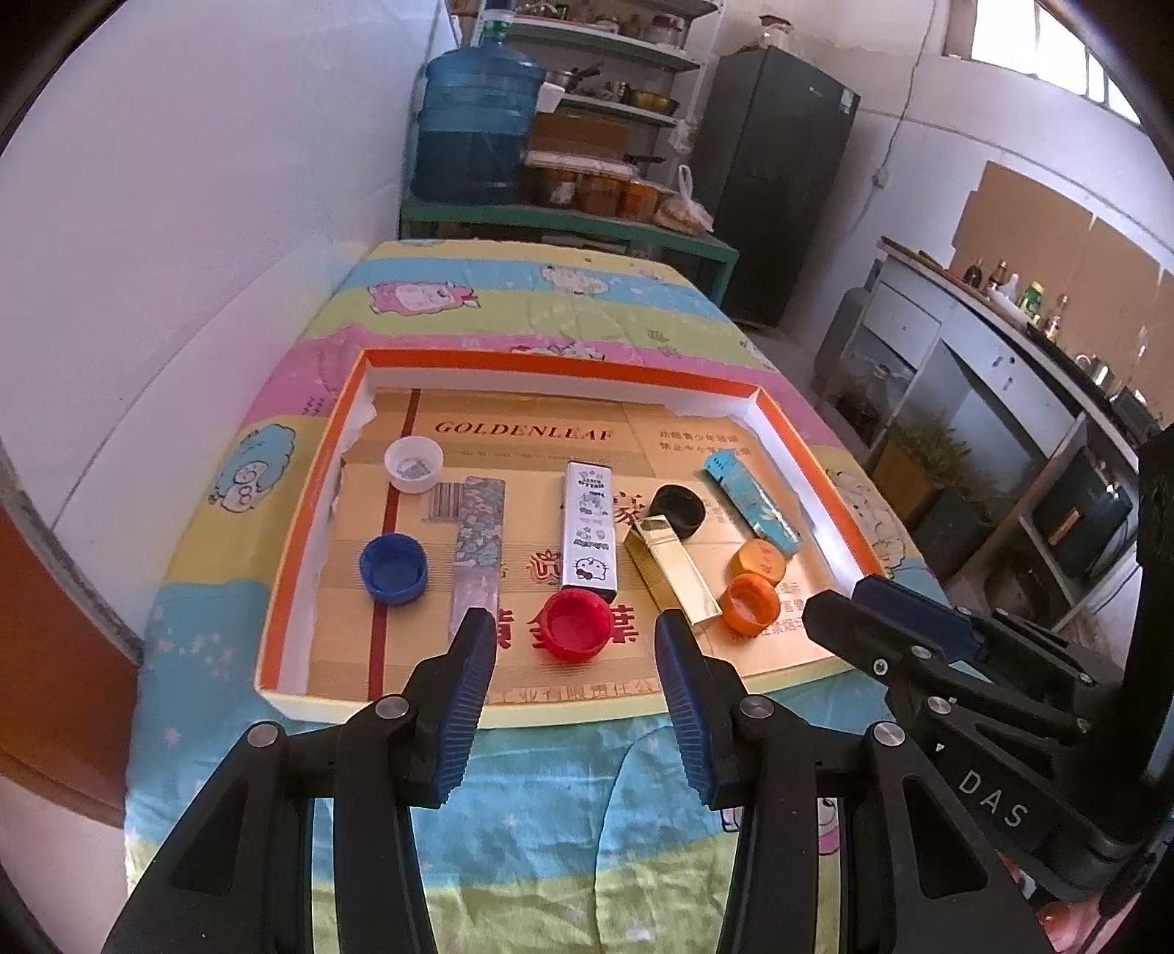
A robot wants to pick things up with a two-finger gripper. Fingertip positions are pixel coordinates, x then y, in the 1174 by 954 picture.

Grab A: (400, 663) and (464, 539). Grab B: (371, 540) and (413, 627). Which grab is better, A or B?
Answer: B

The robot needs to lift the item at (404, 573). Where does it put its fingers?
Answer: [[340, 589], [451, 567]]

